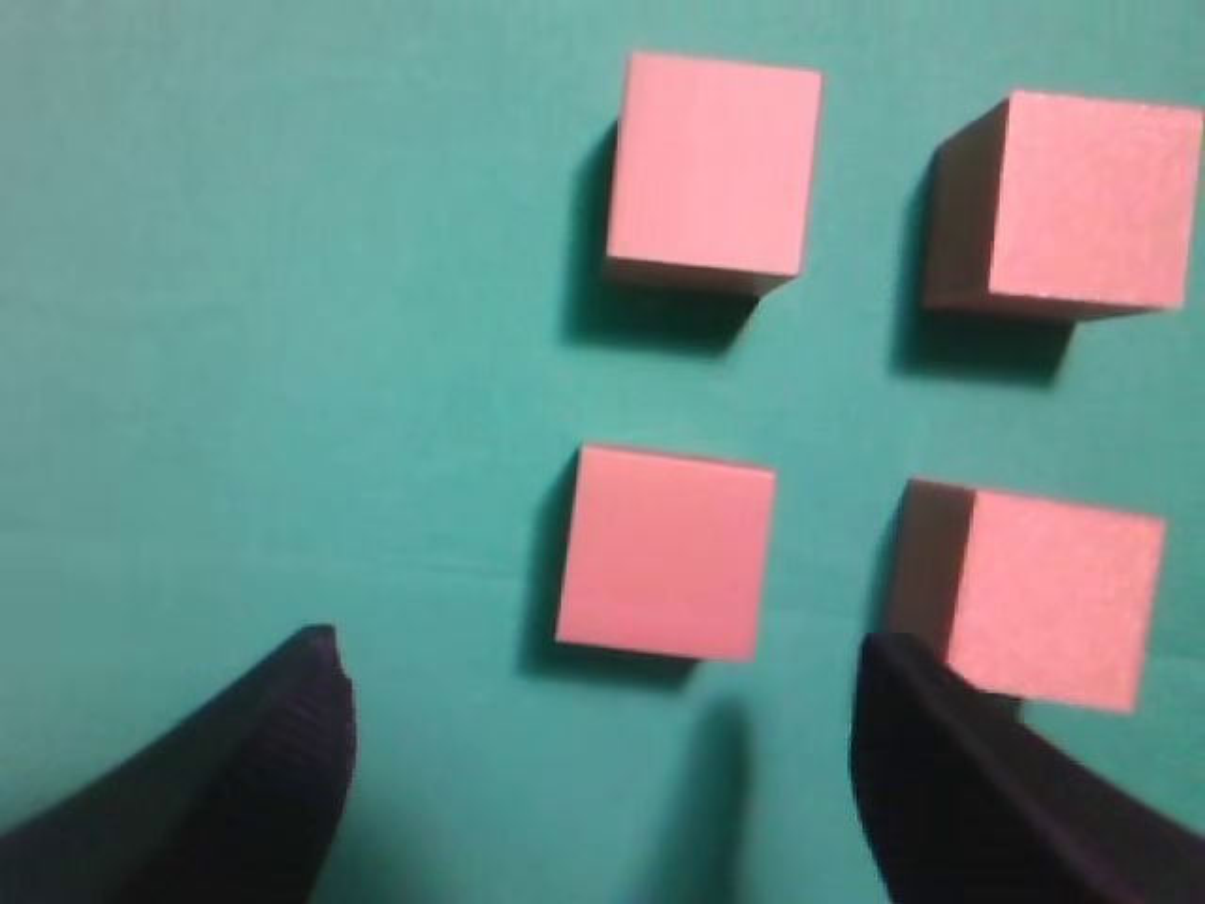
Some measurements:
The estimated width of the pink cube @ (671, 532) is 3 cm.
